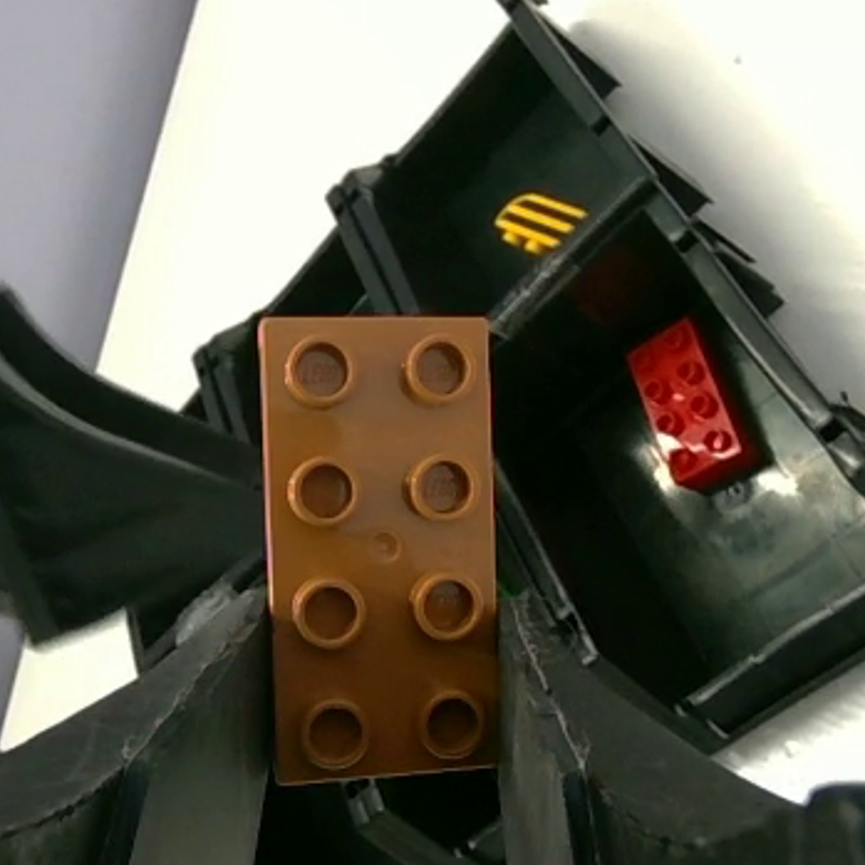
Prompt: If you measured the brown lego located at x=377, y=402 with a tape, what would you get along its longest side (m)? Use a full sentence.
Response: At its longest, the brown lego located at x=377, y=402 measures roughly 0.061m.

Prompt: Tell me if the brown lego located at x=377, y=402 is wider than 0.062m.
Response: no

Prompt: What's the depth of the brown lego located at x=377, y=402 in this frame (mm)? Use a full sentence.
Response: The depth of the brown lego located at x=377, y=402 is 131mm.

